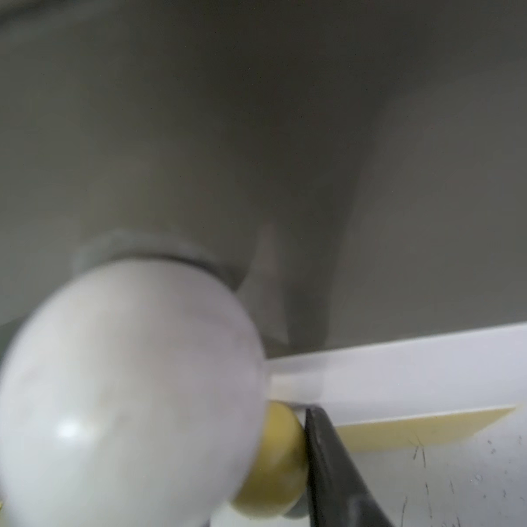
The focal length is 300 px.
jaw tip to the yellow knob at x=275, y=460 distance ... 0.7 in
